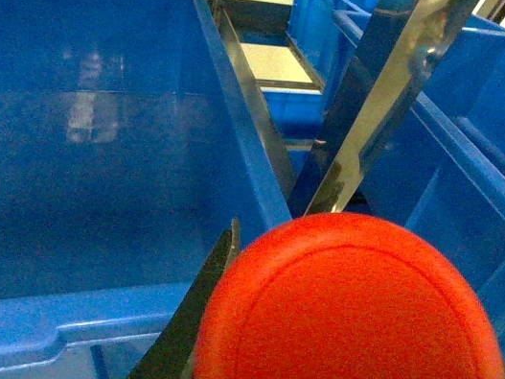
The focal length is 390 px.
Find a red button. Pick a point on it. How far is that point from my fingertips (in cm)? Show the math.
Where the fingertips would meet: at (291, 246), depth ≈ 10.0 cm
Red button: at (348, 302), depth ≈ 6.9 cm
Ahead = object depth − fingertip depth = 6.9 − 10.0 = -3.1 cm
Right of the fingertips ≈ 0.7 cm
Down from the fingertips ≈ 0.3 cm
Straight-line distance = √(ahead² + right² + down²) = √((-3.1)² + 0.7² + 0.3²) = 3.2 cm
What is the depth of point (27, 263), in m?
0.37
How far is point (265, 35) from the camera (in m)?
1.01
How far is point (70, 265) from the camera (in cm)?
37.5
